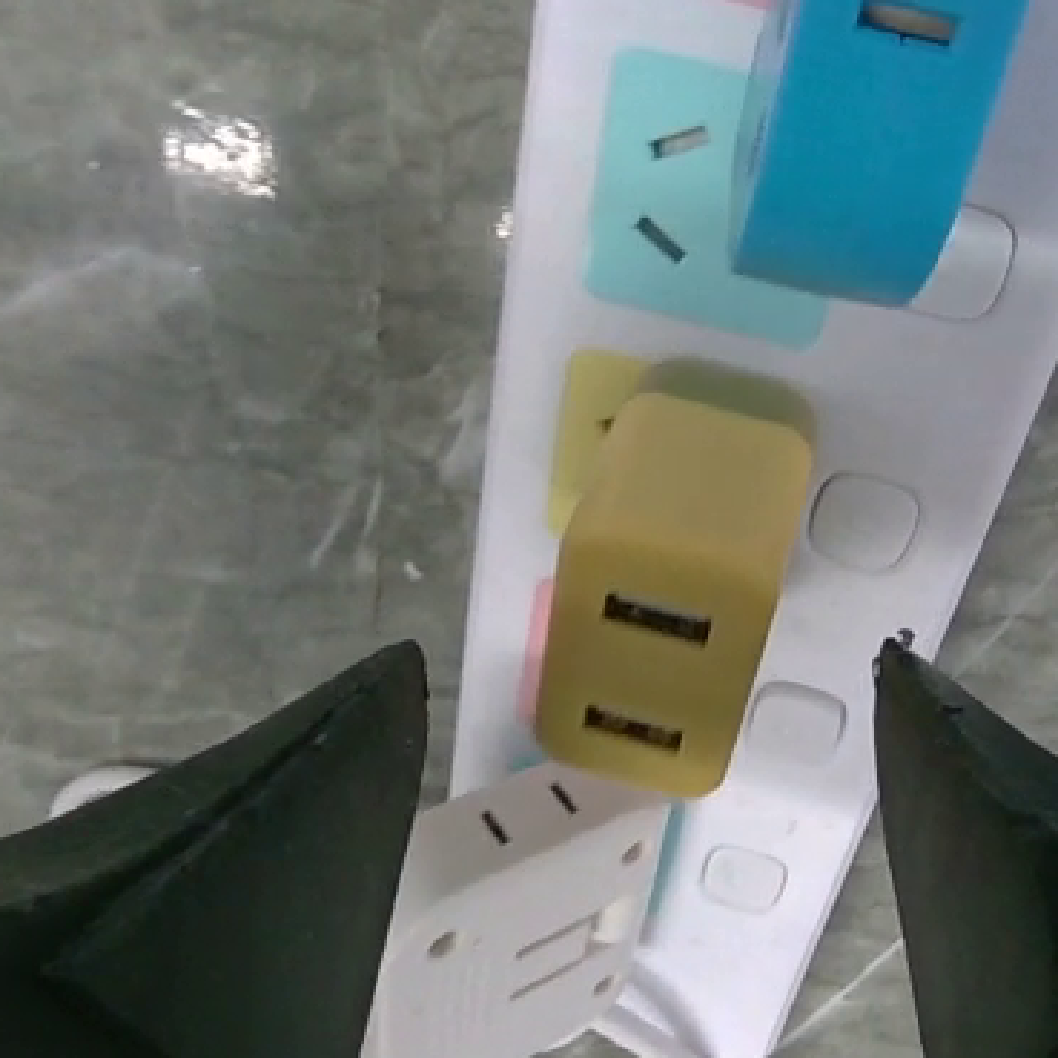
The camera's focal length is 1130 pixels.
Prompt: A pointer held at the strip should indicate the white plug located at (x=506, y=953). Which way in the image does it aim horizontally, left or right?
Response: left

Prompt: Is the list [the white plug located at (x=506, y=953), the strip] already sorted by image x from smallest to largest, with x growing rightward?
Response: yes

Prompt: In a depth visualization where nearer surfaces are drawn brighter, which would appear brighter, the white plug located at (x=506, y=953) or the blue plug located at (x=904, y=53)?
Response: the blue plug

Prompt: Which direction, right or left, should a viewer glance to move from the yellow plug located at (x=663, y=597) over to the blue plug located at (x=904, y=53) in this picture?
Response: right

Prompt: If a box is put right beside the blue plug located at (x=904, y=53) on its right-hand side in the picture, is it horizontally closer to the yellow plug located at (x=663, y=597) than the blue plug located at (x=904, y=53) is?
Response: no

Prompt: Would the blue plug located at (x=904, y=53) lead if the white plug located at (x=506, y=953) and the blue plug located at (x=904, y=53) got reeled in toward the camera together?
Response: yes

